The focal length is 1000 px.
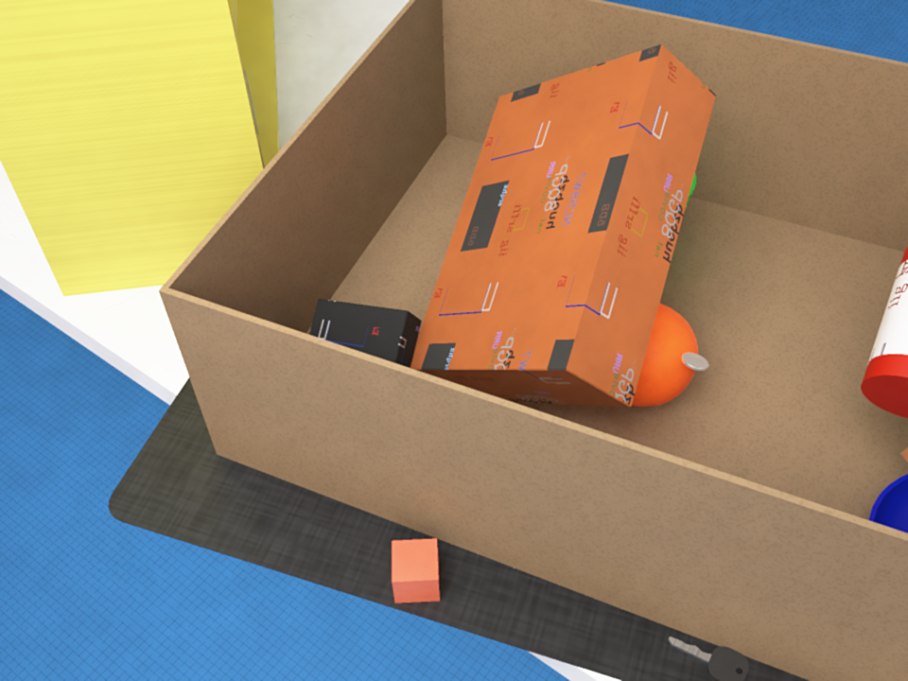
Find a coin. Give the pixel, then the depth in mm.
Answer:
(694, 361), 674 mm

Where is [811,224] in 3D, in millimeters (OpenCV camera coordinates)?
(304, -99, 848)

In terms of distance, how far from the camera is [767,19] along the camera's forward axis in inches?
103.62

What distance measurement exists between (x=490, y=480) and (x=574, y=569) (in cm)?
8.8

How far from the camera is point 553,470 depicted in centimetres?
54.9

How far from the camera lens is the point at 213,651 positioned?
1.524m

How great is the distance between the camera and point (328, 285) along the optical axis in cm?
79.7

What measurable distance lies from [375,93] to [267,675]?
1.028 metres

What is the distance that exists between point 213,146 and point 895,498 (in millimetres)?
532

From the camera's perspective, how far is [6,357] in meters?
1.921

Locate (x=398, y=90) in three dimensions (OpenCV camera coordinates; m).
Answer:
(-0.045, -0.204, 0.811)

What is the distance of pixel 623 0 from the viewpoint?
2708mm

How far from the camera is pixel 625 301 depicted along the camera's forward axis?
0.613m

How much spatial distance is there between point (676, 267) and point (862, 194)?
15.8 cm

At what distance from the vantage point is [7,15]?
2.076 feet

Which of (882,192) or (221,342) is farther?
(882,192)

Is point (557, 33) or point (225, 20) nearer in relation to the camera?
point (225, 20)

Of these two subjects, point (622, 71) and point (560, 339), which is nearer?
point (560, 339)

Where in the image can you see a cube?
(415,570)
